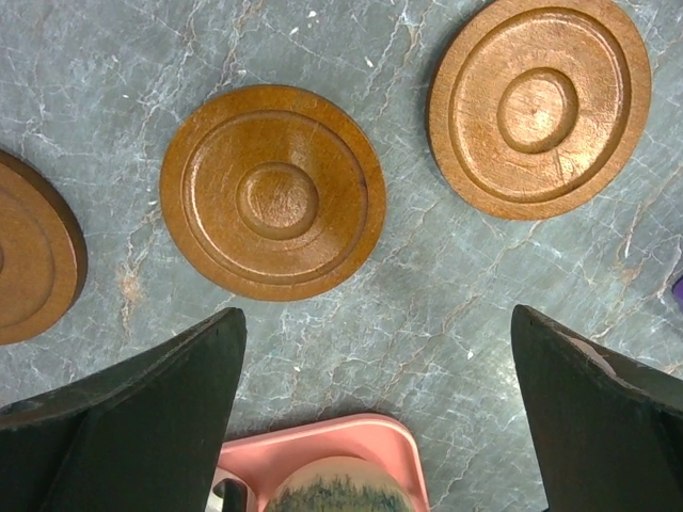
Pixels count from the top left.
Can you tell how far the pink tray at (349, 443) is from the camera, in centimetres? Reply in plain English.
30.4 centimetres.
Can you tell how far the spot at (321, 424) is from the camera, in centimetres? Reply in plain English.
29.2 centimetres.
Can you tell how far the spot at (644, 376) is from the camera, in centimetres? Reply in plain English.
8.4 centimetres.
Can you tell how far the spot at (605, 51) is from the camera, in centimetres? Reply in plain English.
20.4 centimetres.
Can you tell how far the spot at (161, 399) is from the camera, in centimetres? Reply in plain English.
9.6 centimetres.
